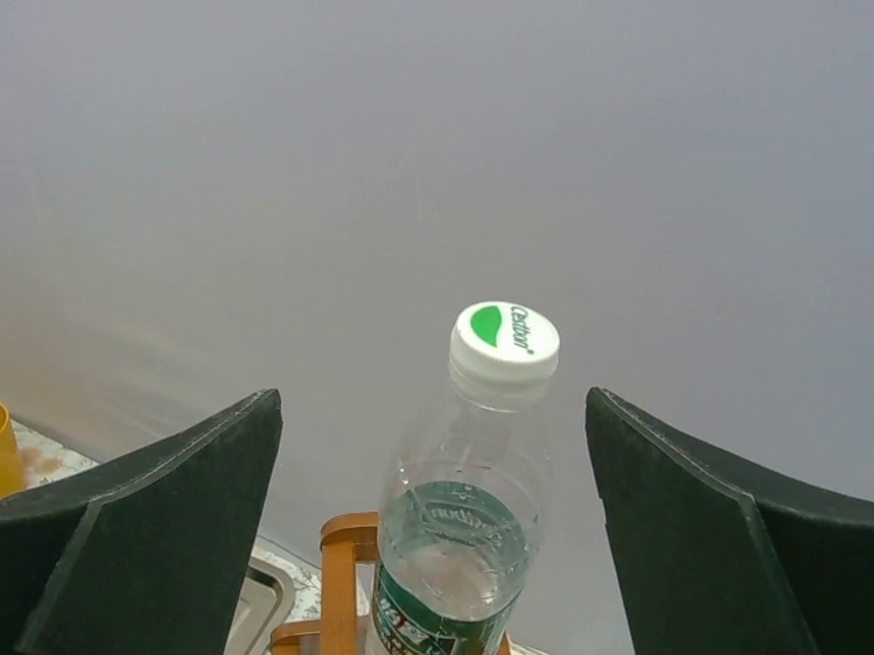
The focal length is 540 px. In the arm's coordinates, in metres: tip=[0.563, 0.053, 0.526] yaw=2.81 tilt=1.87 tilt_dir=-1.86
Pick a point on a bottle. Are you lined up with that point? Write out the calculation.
Bottle: at (466, 494)
Where the gripper would land, going straight down: (405, 603)
Error right in the picture ~ 0.017 m
Error up in the picture ~ 0.014 m
Picture right, in the arm's axes = (cos(yaw), sin(yaw)) = (cos(2.81), sin(2.81)) = (-0.946, 0.326)
Picture up, in the arm's axes = (-sin(yaw), cos(yaw)) = (-0.326, -0.946)
Move = error right * picture right + error up * picture up = 0.017 * (-0.946, 0.326) + 0.014 * (-0.326, -0.946) = (-0.021, -0.008) m
Target = tip + move = (0.563, 0.053) + (-0.021, -0.008) = (0.542, 0.045) m
Length of the move = sqrt((-0.021)**2 + (-0.008)**2) = 0.022 m
Lined up (within 0.02 m)? 0.022 >= 0.02, so no
